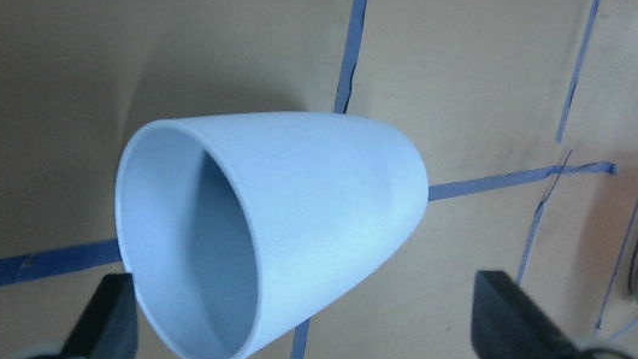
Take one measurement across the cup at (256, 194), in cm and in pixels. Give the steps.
Real size ≈ 7.3 cm
Opposite edges: (206, 117), (327, 304)
Apparent size = √((327 - 206)² + (304 - 117)²) = 223 px
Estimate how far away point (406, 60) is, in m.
0.293
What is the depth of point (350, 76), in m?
0.269
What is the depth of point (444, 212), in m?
0.351
